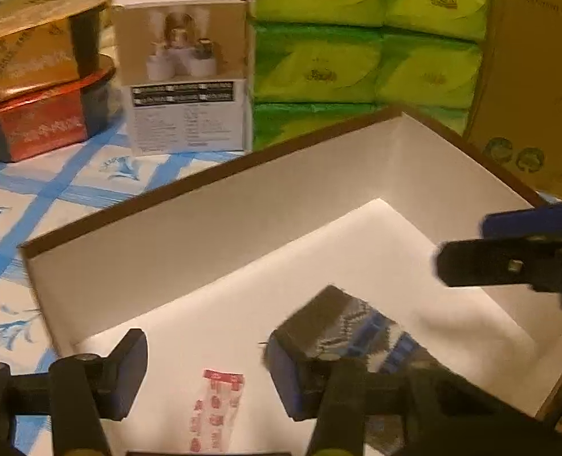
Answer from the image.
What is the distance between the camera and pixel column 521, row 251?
13.7 cm
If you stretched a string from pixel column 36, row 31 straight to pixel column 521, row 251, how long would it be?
46.3 cm
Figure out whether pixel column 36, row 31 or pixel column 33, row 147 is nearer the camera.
pixel column 36, row 31
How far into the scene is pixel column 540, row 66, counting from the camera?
39.5 cm
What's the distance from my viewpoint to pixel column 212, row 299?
34.1 cm
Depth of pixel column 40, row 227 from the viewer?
37.8 cm
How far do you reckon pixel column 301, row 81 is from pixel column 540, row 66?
28.3 cm
